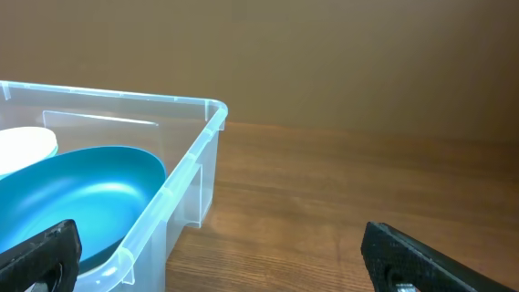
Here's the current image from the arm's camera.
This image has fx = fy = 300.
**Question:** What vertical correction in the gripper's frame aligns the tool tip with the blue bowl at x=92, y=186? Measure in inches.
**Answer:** 6.1 in down

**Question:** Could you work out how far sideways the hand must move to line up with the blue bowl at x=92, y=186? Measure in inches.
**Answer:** 6.9 in to the left

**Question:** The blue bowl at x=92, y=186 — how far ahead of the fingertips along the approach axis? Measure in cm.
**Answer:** 23.6 cm

